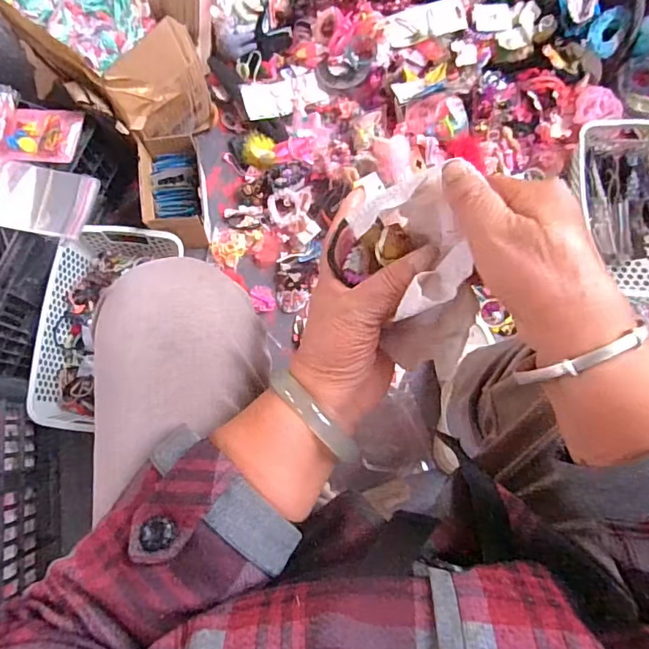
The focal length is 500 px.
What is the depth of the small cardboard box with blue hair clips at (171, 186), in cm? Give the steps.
Opposite edges: (173, 137), (186, 249)
True size ≈ 17.9 cm
Size in pixels = sqrt((186 - 173)^2 + (249 - 137)^2) = 113 px
Depth = focal length * true size / size in pixels = 500 * 17.9 / 113 = 79.2 cm
